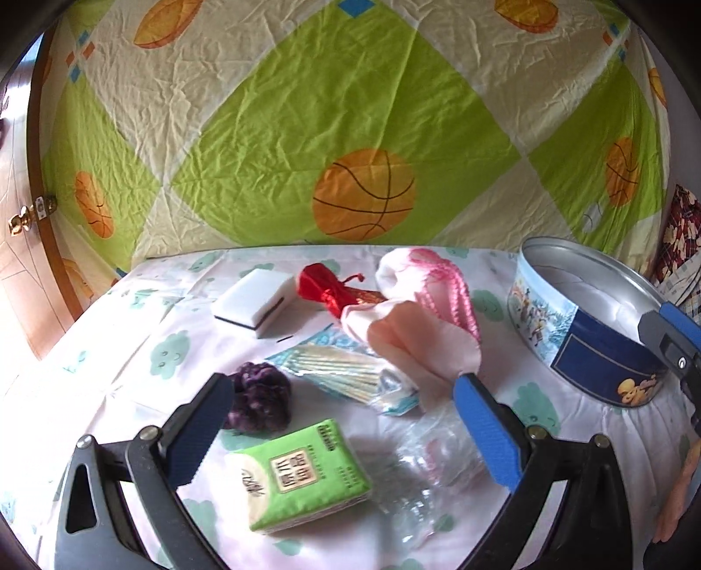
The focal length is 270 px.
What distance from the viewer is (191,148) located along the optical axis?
30.5 cm

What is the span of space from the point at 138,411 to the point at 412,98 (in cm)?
45.3

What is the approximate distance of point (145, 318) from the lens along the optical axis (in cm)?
27.7

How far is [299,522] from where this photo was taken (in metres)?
0.104

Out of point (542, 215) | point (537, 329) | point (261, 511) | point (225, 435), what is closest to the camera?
point (261, 511)

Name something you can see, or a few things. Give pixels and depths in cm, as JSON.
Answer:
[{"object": "purple scrunchie", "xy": [260, 401], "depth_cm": 15.2}, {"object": "red drawstring pouch", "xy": [324, 285], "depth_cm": 23.8}, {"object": "green tissue pack", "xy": [302, 475], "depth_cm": 11.3}, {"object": "white sponge", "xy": [256, 302], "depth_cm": 25.5}, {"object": "cloud-print cloth", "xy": [144, 346], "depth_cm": 23.2}]

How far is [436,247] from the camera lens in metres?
0.406

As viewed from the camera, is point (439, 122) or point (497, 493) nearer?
point (497, 493)

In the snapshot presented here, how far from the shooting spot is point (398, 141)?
0.302 meters

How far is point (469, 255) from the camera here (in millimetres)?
385

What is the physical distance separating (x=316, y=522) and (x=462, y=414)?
0.101 meters

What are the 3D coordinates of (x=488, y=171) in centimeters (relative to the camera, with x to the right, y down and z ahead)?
(21.9, -19.3, 32.5)

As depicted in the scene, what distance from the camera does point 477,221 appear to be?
1.280ft

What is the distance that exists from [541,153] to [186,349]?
559mm

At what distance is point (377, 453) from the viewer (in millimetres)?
150

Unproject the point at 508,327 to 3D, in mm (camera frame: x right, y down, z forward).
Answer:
(179, 30, 248)

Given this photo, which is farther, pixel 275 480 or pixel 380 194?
pixel 380 194

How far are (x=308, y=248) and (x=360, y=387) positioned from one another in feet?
0.965
